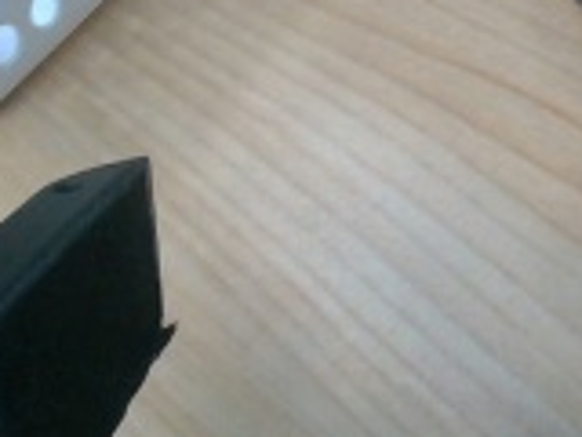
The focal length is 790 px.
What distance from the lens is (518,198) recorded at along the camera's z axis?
0.517 feet

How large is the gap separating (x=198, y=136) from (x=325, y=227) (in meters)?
0.040

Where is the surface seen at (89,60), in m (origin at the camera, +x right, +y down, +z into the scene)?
(-0.049, -0.039, 0.201)

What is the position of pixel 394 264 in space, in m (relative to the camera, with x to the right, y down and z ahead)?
(0.020, 0.009, 0.153)

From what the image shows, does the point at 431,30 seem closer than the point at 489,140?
No

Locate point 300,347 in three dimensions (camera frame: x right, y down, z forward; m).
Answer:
(0.002, 0.023, 0.145)

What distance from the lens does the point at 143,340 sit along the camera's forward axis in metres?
0.094

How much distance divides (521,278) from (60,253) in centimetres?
9.5

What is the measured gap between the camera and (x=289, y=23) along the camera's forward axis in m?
0.201

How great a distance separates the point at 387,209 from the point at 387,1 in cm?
6.8

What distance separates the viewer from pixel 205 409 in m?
0.140

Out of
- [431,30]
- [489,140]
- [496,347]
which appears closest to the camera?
[496,347]

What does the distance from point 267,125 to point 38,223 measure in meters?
0.103

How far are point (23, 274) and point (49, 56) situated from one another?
14.4 centimetres

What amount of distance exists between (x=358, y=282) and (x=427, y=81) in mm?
57

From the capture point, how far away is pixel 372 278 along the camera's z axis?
0.151 m

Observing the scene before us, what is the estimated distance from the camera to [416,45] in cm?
19.0

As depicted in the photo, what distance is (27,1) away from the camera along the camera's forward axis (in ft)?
0.600

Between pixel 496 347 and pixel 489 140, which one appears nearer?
pixel 496 347

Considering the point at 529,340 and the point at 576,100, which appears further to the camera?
the point at 576,100

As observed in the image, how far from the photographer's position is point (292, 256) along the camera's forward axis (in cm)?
15.7

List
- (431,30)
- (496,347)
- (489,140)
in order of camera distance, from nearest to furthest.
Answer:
(496,347), (489,140), (431,30)

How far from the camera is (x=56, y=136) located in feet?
0.612
